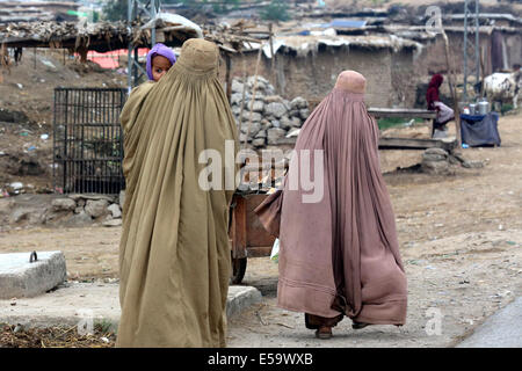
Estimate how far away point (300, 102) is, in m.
18.555
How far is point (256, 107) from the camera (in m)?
18.094
